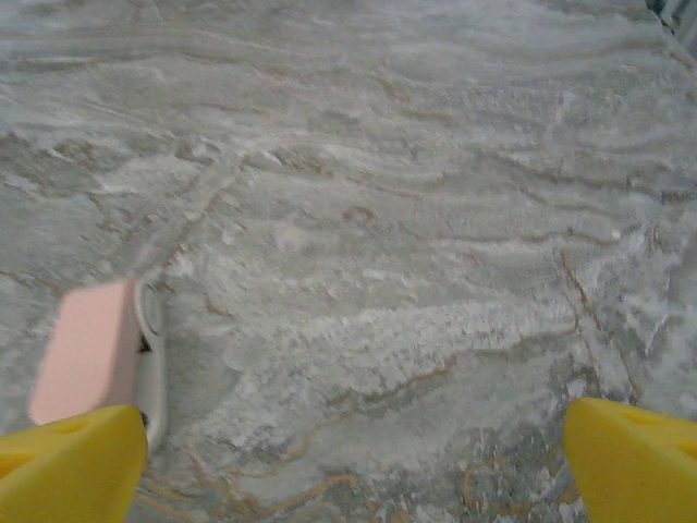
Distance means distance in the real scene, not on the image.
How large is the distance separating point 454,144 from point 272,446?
7.26 inches

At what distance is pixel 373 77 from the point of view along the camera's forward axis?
0.935ft

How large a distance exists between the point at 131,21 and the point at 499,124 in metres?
0.300

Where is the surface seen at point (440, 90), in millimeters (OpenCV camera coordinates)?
(59, -111, 275)

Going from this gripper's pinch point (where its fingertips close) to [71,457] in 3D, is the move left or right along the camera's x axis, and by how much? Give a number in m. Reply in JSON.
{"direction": "left", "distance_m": 0.049}

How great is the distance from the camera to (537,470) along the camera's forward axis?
5.66 inches

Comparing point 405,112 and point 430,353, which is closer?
point 430,353

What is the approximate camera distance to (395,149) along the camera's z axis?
24.1 cm

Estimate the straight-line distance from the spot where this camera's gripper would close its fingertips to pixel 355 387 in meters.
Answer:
0.070

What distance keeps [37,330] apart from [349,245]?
13.9 cm

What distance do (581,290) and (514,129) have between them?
11.2 cm

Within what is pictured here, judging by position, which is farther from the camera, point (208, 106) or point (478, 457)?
point (208, 106)

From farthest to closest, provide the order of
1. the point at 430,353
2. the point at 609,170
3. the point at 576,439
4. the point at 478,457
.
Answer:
the point at 609,170
the point at 430,353
the point at 478,457
the point at 576,439

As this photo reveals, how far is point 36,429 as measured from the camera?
0.080 meters

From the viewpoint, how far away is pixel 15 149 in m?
0.248

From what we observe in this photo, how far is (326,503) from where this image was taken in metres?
0.139

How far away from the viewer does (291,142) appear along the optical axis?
247 mm

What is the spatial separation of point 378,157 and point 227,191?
0.277ft

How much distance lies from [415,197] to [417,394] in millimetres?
102

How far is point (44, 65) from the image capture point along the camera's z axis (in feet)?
0.988

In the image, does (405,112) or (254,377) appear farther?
(405,112)

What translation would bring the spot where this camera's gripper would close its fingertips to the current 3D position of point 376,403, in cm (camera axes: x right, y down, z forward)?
(0.9, 1.7, 6.5)

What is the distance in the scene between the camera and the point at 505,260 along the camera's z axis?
195 mm

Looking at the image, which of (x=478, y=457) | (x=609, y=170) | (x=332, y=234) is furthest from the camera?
(x=609, y=170)

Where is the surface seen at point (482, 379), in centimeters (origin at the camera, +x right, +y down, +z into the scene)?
(5.1, 4.5, 16.3)

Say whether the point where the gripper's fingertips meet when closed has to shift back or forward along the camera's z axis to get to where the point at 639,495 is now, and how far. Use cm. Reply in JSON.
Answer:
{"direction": "back", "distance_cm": 2.2}

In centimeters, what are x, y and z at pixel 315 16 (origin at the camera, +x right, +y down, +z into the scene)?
(-2.8, -19.6, 33.8)
